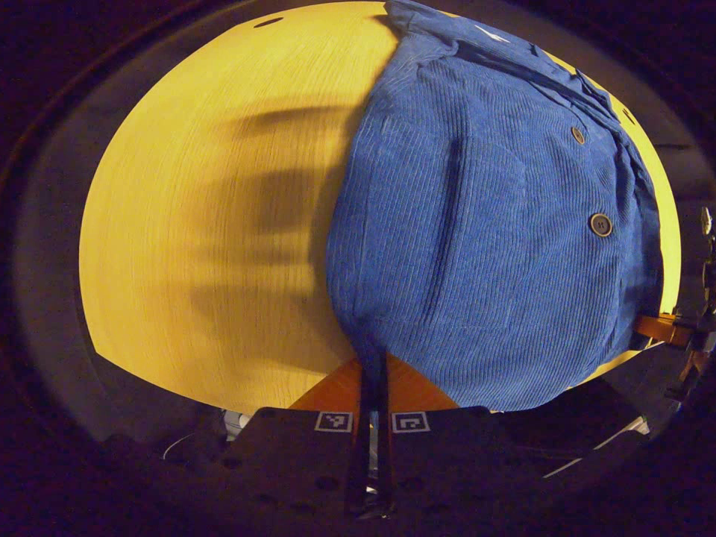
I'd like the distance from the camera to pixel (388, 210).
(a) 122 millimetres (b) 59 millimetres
(a)
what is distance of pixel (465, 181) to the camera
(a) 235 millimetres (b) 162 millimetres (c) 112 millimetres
(c)
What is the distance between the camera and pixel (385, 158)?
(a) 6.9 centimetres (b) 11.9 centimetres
(b)
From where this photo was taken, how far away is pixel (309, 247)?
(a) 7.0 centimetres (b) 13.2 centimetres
(b)
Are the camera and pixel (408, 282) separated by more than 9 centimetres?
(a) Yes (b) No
(a)
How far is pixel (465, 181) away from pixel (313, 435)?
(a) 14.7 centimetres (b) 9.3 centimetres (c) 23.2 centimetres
(a)
